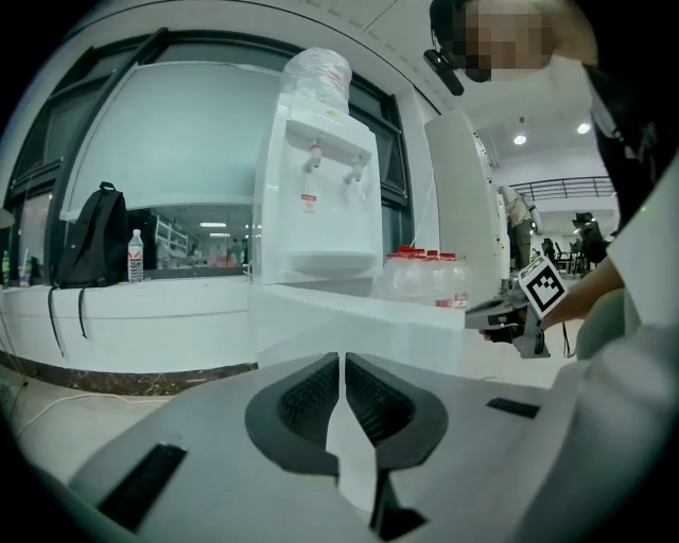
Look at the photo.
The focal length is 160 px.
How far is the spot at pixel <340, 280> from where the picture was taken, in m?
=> 0.338 m
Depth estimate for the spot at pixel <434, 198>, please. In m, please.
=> 1.189 m
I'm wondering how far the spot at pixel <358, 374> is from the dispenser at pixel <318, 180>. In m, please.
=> 0.373 m
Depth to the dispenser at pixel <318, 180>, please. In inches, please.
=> 13.2 in
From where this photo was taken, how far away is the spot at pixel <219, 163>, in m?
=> 0.652 m
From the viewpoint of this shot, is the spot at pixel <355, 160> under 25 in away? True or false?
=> true
